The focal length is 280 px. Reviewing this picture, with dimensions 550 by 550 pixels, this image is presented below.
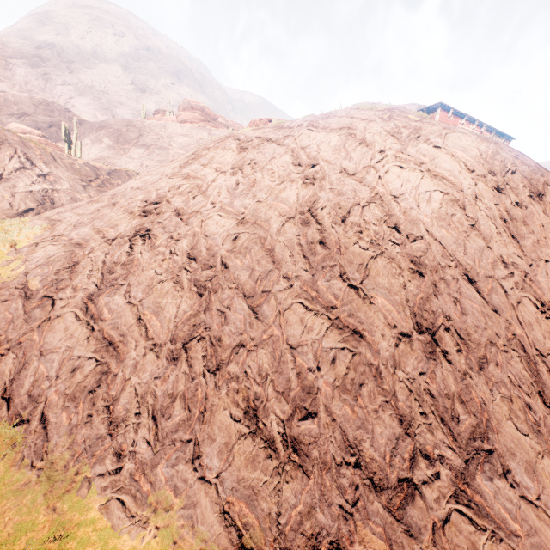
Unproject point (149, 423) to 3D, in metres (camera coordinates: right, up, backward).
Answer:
(-1.85, -2.18, -4.04)

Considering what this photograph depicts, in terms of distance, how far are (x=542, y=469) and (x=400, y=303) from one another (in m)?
2.90

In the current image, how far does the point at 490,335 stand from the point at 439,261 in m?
1.56

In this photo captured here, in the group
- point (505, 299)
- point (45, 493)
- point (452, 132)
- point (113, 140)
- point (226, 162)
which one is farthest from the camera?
point (113, 140)

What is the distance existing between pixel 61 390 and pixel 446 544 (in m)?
5.72

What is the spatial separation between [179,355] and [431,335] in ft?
14.3

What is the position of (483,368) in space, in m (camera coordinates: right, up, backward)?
(3.41, -1.53, -4.50)

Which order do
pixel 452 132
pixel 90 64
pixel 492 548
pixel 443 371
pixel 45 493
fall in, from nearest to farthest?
pixel 492 548
pixel 45 493
pixel 443 371
pixel 452 132
pixel 90 64

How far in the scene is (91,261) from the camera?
6.11 metres

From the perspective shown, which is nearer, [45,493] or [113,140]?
[45,493]

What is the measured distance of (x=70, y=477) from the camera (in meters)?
3.62

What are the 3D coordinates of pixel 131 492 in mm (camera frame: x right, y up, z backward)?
(-1831, -2788, -3520)

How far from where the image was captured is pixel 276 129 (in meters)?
9.80

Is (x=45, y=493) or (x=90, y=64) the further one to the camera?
(x=90, y=64)

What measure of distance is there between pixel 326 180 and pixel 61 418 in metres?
7.12

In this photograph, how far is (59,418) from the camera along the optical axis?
13.7 ft

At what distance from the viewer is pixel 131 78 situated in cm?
7212

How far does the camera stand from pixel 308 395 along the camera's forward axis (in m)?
4.24

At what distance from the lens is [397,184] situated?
257 inches

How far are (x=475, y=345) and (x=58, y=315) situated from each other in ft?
24.7

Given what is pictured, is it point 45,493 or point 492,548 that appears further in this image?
point 45,493

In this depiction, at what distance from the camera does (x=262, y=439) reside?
3.89 meters

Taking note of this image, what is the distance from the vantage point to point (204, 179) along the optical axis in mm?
8320
